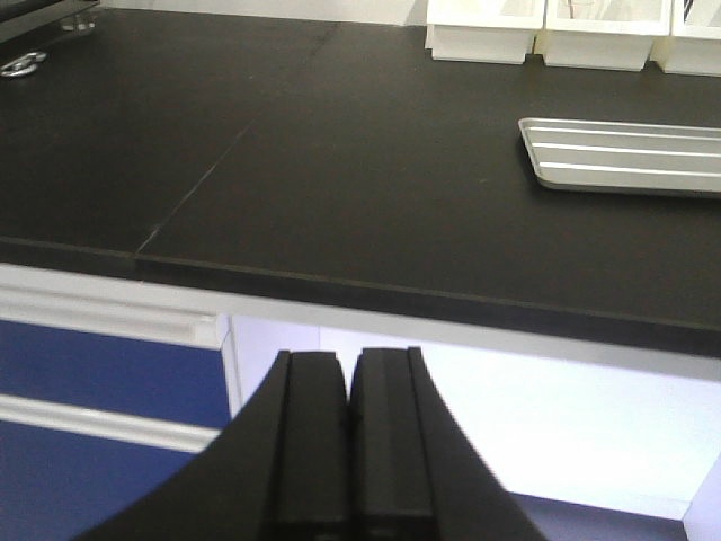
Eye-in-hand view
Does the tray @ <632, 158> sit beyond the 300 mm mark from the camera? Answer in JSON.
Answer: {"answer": true}
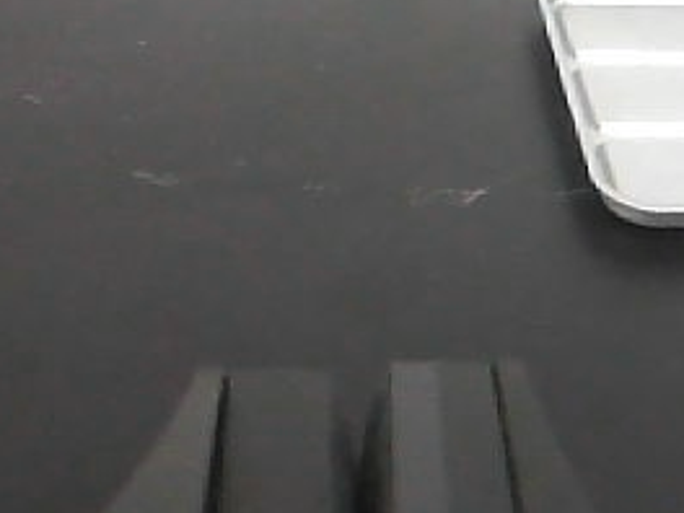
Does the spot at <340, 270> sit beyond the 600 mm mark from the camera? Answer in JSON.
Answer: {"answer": false}
